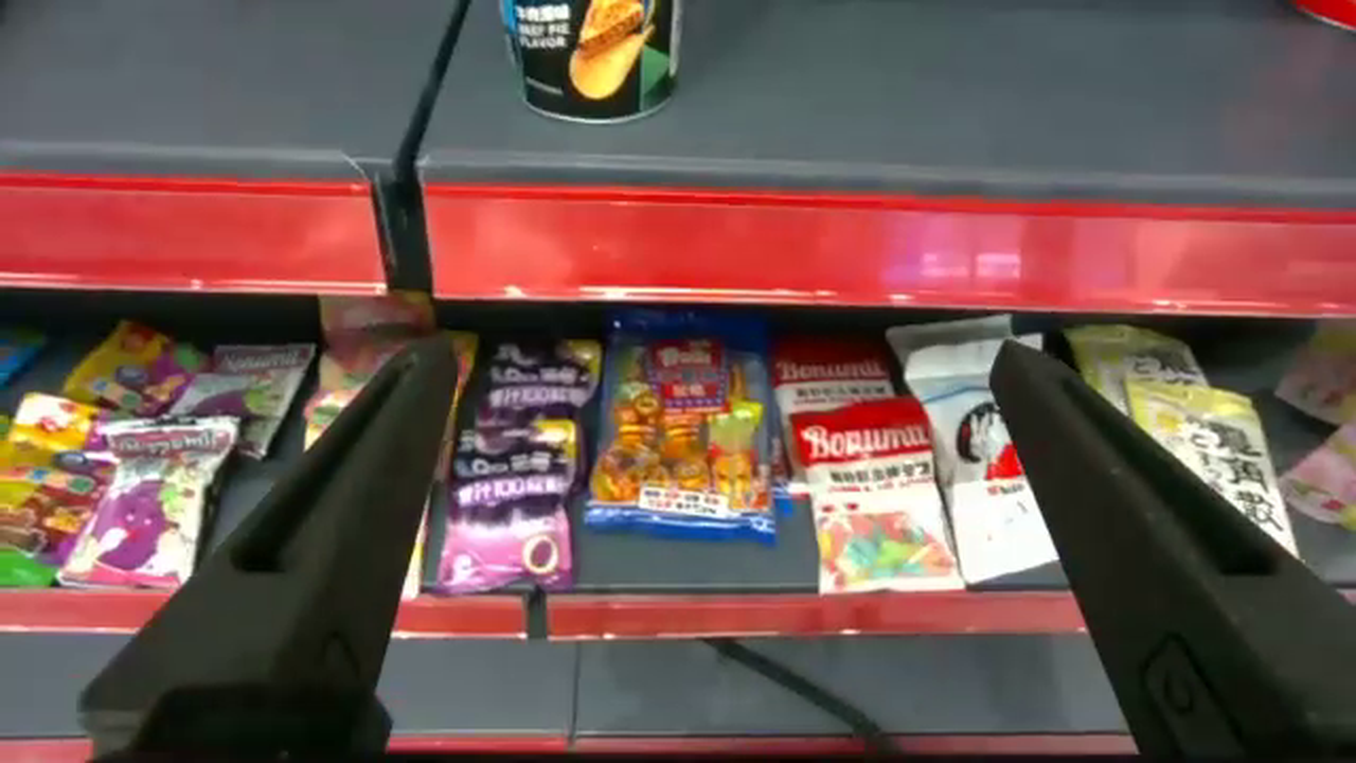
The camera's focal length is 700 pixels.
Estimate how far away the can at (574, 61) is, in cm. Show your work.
Actual size: about 5.8 cm
Edge pixels: (513, 61), (676, 61)
Size in pixels = 676 - 513 = 163 px
Distance from the camera = focal length * actual size / size in pixels = 700 * 5.8 / 163 = 24.9 cm
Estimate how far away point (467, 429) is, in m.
0.632
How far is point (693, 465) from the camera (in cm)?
59.7
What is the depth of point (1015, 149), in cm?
25.4
